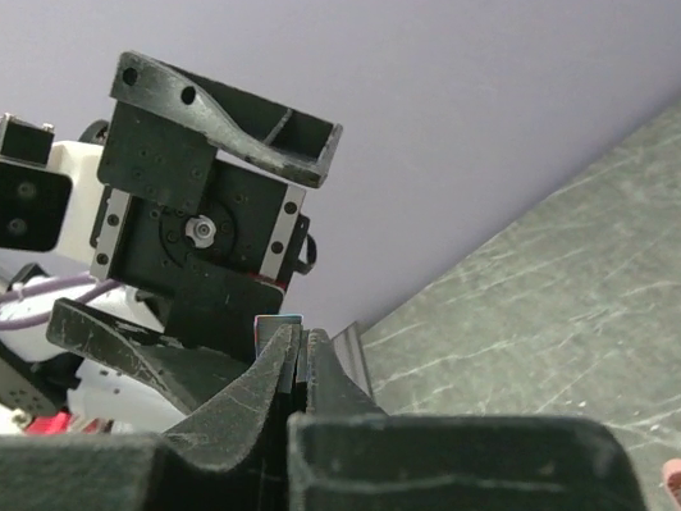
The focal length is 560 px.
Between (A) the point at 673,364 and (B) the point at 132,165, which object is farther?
(A) the point at 673,364

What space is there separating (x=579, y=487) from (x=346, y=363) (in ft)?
2.58

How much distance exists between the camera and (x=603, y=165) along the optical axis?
730mm

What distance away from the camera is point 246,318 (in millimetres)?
259

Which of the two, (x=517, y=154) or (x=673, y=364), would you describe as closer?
(x=673, y=364)

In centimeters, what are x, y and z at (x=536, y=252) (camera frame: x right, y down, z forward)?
(24.6, -0.3, 70.1)

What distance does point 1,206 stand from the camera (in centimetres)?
24.9

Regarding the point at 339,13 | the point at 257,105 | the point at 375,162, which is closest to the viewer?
the point at 257,105

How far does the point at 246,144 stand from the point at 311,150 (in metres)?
0.05

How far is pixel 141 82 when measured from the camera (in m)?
0.23

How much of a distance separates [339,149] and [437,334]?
0.27 meters

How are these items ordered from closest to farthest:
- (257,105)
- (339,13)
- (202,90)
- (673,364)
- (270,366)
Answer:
(270,366)
(202,90)
(257,105)
(673,364)
(339,13)

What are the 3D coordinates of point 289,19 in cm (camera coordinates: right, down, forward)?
(-5.9, -27.4, 64.9)

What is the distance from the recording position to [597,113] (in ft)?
2.44

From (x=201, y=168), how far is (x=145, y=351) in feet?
0.27

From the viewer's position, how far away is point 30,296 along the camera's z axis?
18.15 inches

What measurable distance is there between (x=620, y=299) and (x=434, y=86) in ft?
1.10

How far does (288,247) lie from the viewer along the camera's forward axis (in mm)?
265

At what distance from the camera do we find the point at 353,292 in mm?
825

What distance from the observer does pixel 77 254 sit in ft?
0.88

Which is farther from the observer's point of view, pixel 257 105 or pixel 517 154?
pixel 517 154

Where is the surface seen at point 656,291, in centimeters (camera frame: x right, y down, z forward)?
(30.8, 3.5, 54.6)

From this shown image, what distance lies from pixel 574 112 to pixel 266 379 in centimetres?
74.7
